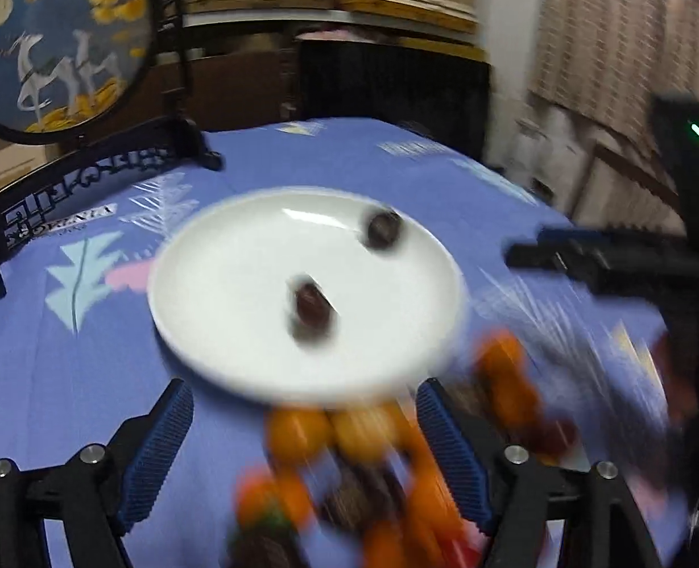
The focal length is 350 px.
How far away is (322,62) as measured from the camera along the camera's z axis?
3.553 feet

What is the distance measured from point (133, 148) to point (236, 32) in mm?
943

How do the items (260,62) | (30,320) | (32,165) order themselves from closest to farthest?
(30,320) < (32,165) < (260,62)

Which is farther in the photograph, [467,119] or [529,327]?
[467,119]

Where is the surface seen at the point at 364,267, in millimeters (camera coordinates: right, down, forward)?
(15, -16, 332)

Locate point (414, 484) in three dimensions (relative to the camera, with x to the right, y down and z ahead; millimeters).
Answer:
(37, 104, 159)

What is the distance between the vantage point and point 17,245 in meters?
0.306

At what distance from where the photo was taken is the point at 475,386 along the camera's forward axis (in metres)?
0.220

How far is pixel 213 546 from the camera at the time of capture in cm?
13.9

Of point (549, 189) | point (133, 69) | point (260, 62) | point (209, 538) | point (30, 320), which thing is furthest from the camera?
point (549, 189)

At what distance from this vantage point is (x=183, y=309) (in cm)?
24.8

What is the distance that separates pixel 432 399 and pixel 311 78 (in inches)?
50.16

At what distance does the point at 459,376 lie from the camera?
0.758 ft

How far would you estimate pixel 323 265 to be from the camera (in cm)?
32.8

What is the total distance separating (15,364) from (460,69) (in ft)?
5.752

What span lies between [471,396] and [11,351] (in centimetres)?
38.7

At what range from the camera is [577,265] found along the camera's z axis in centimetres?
15.3

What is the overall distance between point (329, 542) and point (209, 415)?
0.368ft

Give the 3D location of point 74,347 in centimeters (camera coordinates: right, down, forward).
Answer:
(-22.7, 5.3, 22.2)

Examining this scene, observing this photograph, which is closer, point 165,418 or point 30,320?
point 165,418

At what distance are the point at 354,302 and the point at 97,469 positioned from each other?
246mm

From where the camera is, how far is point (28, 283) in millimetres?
268

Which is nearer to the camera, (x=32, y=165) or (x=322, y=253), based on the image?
(x=322, y=253)
